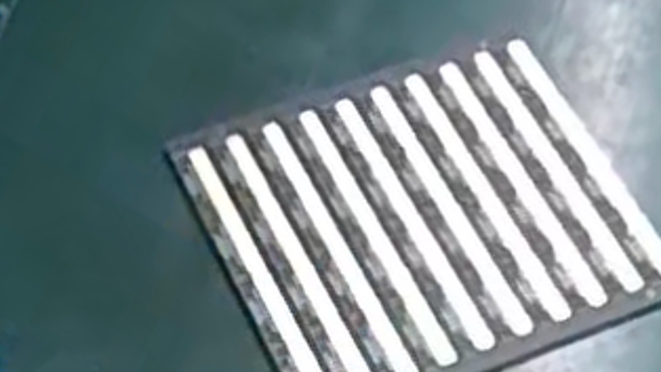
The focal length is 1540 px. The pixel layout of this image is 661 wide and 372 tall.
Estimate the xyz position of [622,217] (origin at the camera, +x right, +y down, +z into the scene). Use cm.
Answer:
(7.2, 0.8, 38.0)

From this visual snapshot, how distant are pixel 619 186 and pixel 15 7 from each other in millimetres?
168

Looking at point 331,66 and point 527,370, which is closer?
point 527,370

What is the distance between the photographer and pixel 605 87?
408 millimetres

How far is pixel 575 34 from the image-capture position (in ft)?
1.373

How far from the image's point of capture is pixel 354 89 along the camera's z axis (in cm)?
39.9

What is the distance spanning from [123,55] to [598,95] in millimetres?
126

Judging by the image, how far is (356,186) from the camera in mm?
382

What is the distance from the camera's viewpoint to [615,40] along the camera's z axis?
0.417 meters

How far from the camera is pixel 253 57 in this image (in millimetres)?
407

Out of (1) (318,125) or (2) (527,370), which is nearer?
(2) (527,370)

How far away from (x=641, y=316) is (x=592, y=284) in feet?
0.045

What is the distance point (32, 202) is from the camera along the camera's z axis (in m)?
0.384

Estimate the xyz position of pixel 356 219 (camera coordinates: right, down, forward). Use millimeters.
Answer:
(6, 8, 377)

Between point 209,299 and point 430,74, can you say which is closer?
point 209,299

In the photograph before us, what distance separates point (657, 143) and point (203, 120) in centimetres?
11.7

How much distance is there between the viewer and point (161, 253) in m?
0.373

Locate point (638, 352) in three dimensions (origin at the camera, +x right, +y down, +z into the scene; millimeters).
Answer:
(72, 39, 361)

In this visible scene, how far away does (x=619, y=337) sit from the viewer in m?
0.363

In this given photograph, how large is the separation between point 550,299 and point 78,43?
5.64 inches
